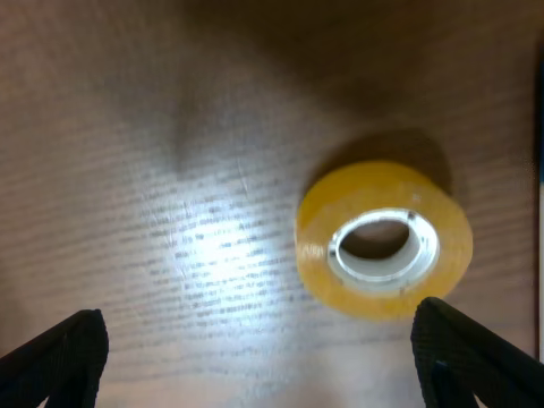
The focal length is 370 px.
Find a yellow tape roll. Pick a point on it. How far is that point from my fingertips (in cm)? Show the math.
Where the fingertips would meet: at (245, 337), depth ≈ 9.5 cm
Yellow tape roll: at (374, 192), depth ≈ 11.3 cm
Ahead = object depth - fingertip depth = 11.3 - 9.5 = 1.8 cm
Right of the fingertips ≈ 4.0 cm
Down from the fingertips ≈ -3.8 cm
Total distance = sqrt(ahead^2 + right^2 + down^2) = sqrt(1.8^2 + 4.0^2 + (-3.8)^2) = 5.8 cm
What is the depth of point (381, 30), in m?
0.110
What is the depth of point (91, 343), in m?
0.090
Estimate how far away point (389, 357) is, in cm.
16.2
